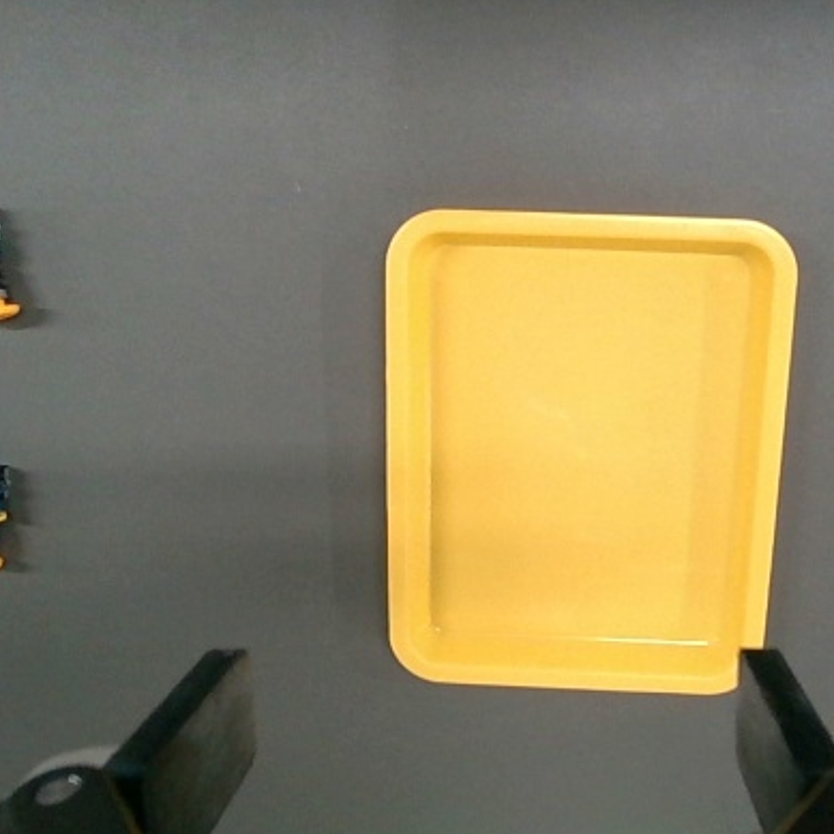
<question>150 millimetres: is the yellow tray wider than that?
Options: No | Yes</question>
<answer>Yes</answer>
